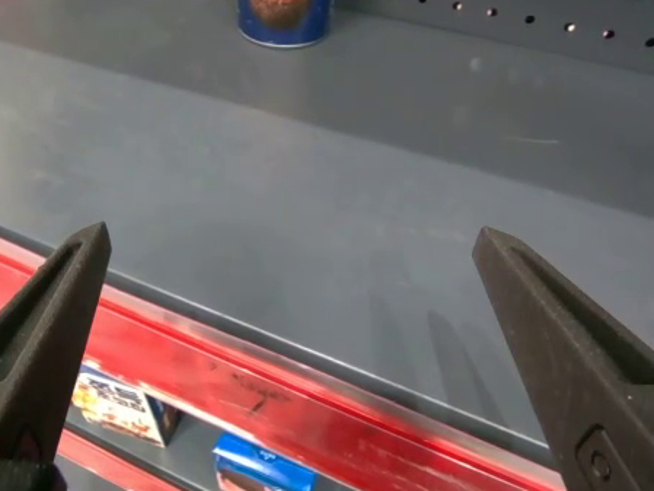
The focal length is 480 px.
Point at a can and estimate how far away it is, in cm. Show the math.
Location: (281, 16)
Endpoints: (239, 20), (328, 20)
Apparent size = 328 - 239 = 89 px
Real size ≈ 6.0 cm
Depth = focal length · real size / apparent size = 480 · 6.0 / 89 = 32.4 cm
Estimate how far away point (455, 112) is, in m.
0.286
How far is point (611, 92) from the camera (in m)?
0.307
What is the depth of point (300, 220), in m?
0.226
